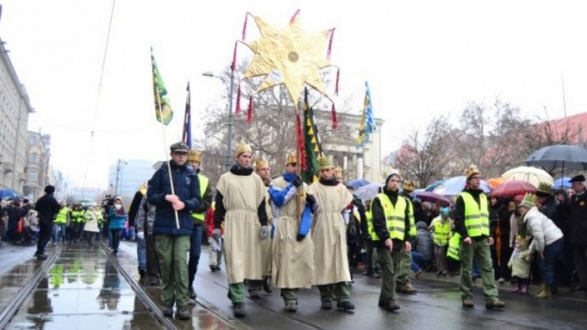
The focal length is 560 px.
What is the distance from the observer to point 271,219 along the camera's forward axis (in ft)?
25.8

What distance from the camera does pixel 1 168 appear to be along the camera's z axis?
71750 millimetres

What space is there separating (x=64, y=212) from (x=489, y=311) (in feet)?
63.2

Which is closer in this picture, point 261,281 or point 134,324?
point 134,324

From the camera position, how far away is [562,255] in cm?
943

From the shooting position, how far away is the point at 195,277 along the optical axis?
10.9 m

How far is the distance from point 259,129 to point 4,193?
775 inches

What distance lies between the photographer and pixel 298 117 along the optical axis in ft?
26.2

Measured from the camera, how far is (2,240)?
2341 centimetres

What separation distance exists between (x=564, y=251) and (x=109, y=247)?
14.7 meters

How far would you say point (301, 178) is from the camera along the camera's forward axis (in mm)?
7438

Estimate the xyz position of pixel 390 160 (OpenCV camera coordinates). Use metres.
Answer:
(7.74, -0.37, 44.88)

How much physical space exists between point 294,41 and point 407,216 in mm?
3501

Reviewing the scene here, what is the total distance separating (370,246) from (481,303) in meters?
4.00

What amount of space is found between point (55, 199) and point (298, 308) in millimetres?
9524

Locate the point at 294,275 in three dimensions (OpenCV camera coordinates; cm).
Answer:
(2, 144, 729)

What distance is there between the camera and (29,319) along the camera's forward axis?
6086mm

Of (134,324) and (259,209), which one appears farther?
(259,209)

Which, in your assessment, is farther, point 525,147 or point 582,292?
point 525,147

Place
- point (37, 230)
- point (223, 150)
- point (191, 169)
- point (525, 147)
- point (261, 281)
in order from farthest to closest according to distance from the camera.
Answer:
point (223, 150) > point (525, 147) > point (37, 230) > point (261, 281) > point (191, 169)

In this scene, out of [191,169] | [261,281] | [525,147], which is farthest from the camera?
[525,147]

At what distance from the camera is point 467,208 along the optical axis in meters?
7.91

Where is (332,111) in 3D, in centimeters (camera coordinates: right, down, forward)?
(72, -99, 1029)
